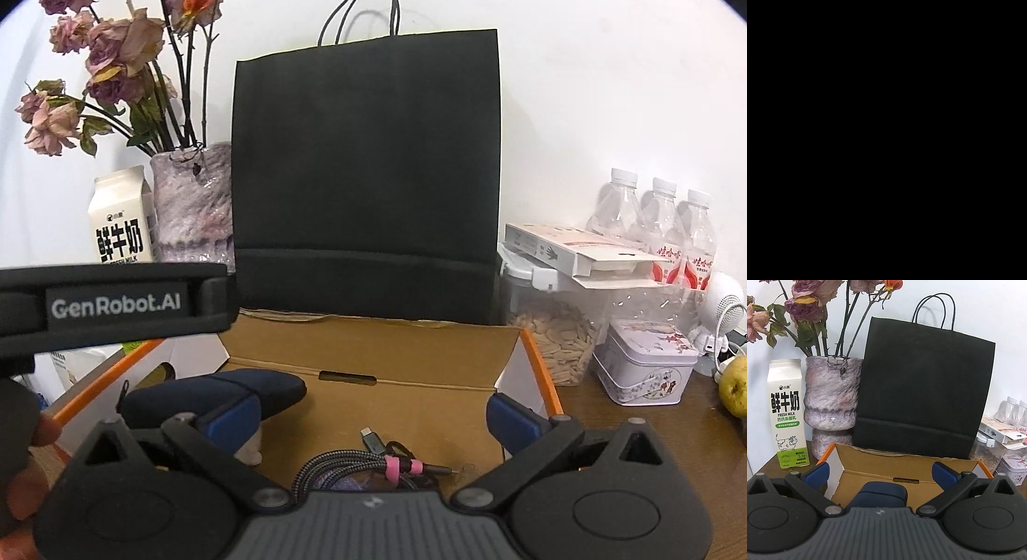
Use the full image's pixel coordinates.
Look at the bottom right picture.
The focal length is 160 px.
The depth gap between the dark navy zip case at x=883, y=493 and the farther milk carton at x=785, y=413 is 6 centimeters.
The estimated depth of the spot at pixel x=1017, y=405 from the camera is 38 centimeters.
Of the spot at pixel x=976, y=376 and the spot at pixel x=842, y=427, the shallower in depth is the spot at pixel x=976, y=376.
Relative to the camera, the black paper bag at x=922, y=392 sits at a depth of 29 centimeters.
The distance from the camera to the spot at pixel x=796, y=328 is 27 centimeters.
